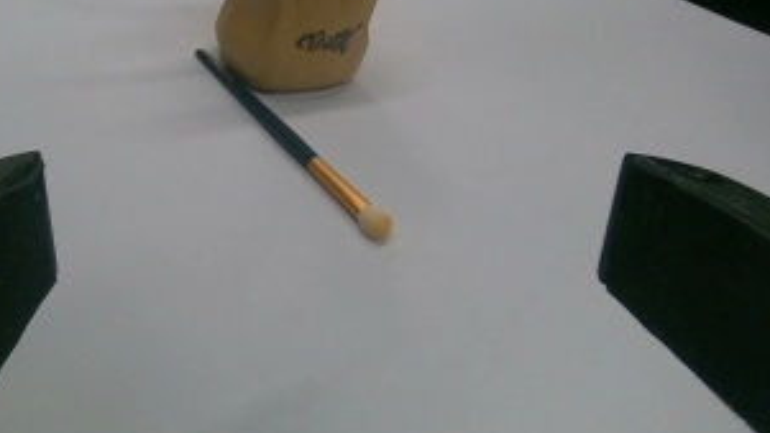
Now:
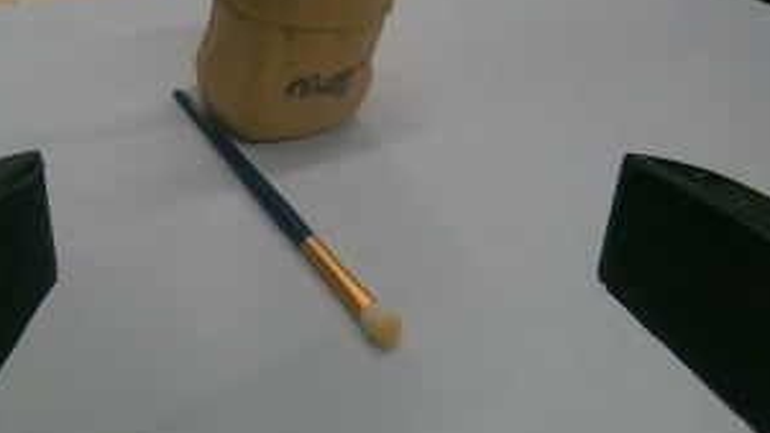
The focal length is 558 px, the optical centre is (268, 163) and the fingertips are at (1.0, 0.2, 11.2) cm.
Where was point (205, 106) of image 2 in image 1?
[224, 61]
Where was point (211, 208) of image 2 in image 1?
[227, 138]
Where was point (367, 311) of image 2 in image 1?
[363, 212]
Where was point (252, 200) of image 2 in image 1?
[265, 133]
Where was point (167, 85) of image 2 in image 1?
[188, 47]
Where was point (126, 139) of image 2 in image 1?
[153, 85]
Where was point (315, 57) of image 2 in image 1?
[322, 15]
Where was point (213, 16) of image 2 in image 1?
out of view
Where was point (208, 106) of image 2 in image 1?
[226, 61]
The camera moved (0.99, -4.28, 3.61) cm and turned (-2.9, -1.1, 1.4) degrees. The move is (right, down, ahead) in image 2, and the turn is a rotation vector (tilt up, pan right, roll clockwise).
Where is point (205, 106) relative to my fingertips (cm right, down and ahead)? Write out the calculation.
In image 1: (224, 61)
Lens distortion: small
Corrected for the turn = (224, 61) rotated by (2.9, 1.1, -1.4) degrees = (232, 33)
Parallax in y = 33 - 106 = -73 px
Pixels from centre = 33 - 163 = -130 px
Depth = (focal length * move down - pixels from centre * move ahead) / parallax = (558 * (-4.28) - (-130) * 3.61) / (-73) = (-2388.24 - (-469.3)) / (-73) = -1918.94 / (-73) = 26.3 cm
Right of the camera = (x - centre x) * depth / focal length = (205 - 268) * 26.3 / 558 = -3.0 cm
Down from the camera = (y - centre y) * depth / focal length = (106 - 163) * 26.3 / 558 = -2.7 cm
From the fingertips = (right, down, depth) - fingertips = (-3.0, -2.7, 26.3) - (1.0, 0.2, 11.2) = (-4.0, -2.9, 15.1) cm
Between the fingers? no
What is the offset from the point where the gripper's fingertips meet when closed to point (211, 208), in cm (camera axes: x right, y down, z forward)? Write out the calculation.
In image 1: (227, 138)
Lens distortion: small
Corrected for the turn = (227, 138) rotated by (2.9, 1.1, -1.4) degrees = (237, 111)
Parallax in y = 111 - 208 = -97 px
Pixels from centre = 111 - 163 = -52 px
Depth = (focal length * move down - pixels from centre * move ahead) / parallax = (558 * (-4.28) - (-52) * 3.61) / (-97) = (-2388.24 - (-187.72)) / (-97) = -2200.52 / (-97) = 22.7 cm
Right of the camera = (x - centre x) * depth / focal length = (211 - 268) * 22.7 / 558 = -2.3 cm
Down from the camera = (y - centre y) * depth / focal length = (208 - 163) * 22.7 / 558 = 1.8 cm
From the fingertips = (right, down, depth) - fingertips = (-2.3, 1.8, 22.7) - (1.0, 0.2, 11.2) = (-3.3, 1.6, 11.5) cm
Between the fingers? no
